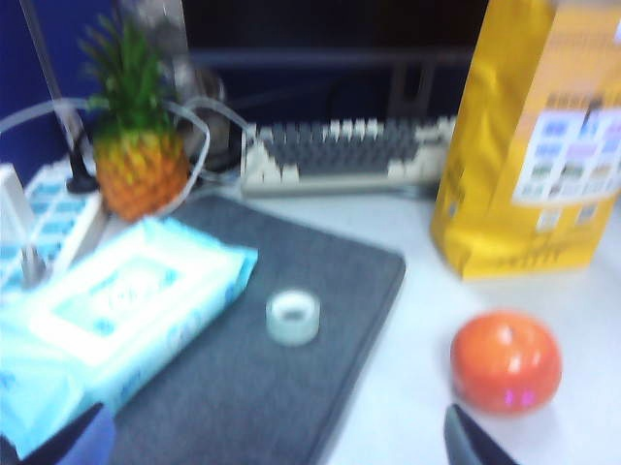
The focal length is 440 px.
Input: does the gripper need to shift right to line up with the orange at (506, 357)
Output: Yes.
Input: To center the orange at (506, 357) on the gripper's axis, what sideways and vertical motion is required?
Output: Move 136 mm right and 142 mm down.
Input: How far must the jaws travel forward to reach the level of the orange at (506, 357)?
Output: It's 160 mm.
